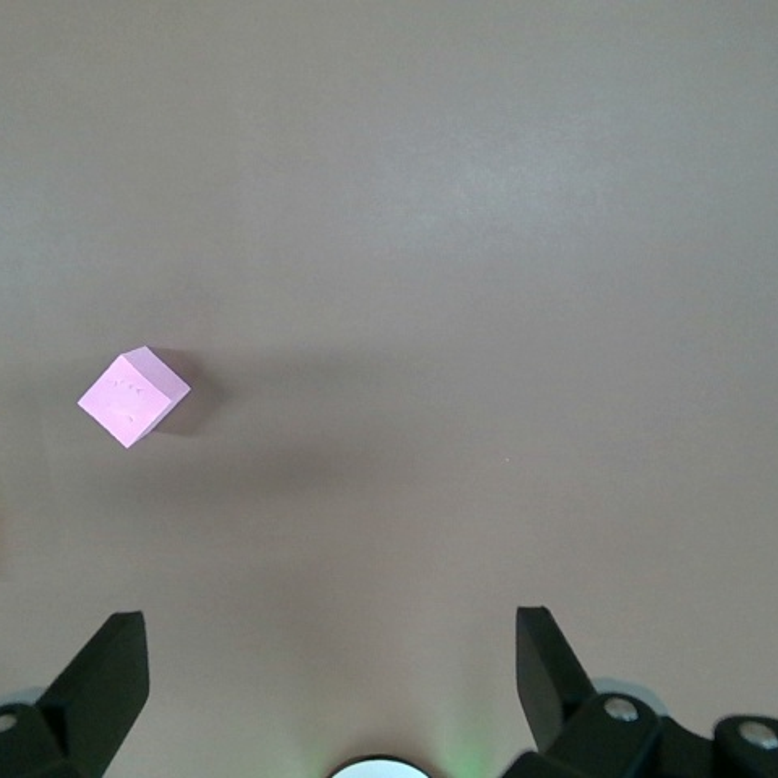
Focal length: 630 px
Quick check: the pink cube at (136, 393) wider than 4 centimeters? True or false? True.
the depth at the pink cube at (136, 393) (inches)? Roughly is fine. 22 inches.
